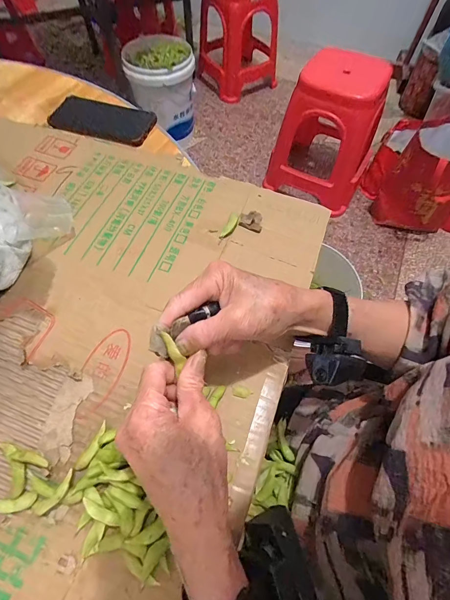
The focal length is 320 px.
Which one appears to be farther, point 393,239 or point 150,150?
point 393,239

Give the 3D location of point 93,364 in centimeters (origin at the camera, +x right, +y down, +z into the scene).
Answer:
(-13.8, 6.8, 33.9)

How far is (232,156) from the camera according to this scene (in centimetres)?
150.3

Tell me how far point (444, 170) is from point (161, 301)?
3.654 feet

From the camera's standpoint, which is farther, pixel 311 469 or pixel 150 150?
pixel 150 150

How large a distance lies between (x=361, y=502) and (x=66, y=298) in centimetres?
38.6

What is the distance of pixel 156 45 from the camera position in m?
1.241

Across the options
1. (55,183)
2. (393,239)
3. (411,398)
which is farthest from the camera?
(393,239)

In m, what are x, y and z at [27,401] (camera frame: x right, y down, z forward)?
(-0.197, 0.101, 0.322)

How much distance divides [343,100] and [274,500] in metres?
1.179

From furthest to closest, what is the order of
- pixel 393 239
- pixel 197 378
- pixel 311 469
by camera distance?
pixel 393 239
pixel 311 469
pixel 197 378

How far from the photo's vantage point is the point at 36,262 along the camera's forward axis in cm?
39.2

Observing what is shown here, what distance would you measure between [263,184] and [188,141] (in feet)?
1.362

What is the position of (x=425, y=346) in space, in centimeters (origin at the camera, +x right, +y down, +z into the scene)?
(21.2, 4.9, 34.1)

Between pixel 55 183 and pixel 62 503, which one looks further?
pixel 55 183

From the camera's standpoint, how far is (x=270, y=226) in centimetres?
43.6

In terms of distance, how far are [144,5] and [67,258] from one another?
171.7cm

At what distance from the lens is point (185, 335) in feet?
0.881

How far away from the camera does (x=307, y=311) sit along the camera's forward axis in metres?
0.292

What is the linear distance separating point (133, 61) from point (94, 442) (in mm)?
1421

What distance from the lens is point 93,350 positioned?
34.7 cm

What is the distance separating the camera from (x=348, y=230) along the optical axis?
1308 mm

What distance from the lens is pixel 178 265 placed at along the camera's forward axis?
39.3cm
